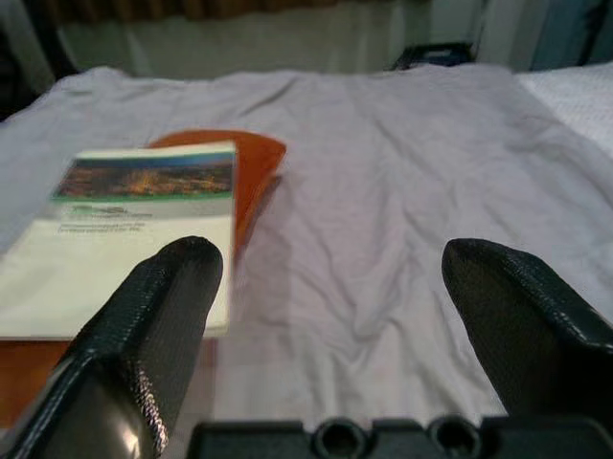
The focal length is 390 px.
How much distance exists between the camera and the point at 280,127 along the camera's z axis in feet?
2.79

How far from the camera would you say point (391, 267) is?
1.586 feet

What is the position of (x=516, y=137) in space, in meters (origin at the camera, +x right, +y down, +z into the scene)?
(0.404, -0.173, 0.741)

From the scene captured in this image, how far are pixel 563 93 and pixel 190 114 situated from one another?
2.951 feet

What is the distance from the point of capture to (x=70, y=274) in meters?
0.35

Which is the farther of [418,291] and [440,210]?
[440,210]

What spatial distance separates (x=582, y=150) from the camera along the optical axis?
65.3 cm

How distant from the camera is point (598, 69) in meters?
1.05

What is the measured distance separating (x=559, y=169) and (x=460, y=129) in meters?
0.22

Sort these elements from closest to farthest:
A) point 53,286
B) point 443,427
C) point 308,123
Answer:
point 443,427 < point 53,286 < point 308,123

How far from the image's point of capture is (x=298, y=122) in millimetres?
869

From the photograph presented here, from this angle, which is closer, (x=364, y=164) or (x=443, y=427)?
(x=443, y=427)

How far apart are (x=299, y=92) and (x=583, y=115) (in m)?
0.65

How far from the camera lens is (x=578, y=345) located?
61mm

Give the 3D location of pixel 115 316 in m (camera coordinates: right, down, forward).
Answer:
(-0.032, 0.015, 0.065)

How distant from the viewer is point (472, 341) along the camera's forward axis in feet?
0.30

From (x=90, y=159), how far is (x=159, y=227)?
175 mm

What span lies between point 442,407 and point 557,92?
917 mm

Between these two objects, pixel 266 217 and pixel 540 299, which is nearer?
pixel 540 299

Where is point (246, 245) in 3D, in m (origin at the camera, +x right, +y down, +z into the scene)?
(-0.081, 0.025, 0.546)

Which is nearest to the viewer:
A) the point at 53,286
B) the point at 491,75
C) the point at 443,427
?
the point at 443,427

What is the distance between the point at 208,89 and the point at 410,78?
54.2cm

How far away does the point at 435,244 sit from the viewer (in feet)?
1.67
